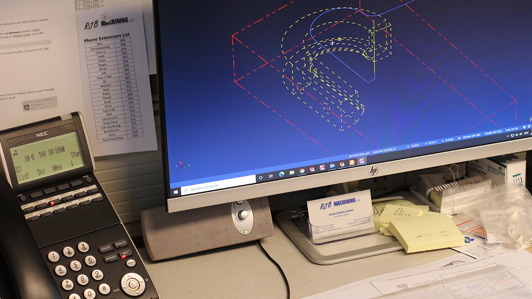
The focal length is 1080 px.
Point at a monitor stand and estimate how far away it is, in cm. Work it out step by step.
Location: (339, 245)
Endpoints: (290, 238), (393, 237)
Size in the image = √((393 - 290)² + (238 - 237)²) = 103 px
Physical size ≈ 13.4 cm
Distance from the camera = focal length · physical size / size in the image = 1080 · 13.4 / 103 = 140.5 cm
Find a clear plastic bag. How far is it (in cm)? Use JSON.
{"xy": [510, 216], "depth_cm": 143.7}
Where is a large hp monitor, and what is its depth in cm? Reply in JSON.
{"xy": [352, 54], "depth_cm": 136.5}
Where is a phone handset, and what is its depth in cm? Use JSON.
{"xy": [15, 249], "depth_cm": 120.1}
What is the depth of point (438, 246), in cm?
138.2
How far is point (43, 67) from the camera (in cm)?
135.4
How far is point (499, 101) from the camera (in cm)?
145.1
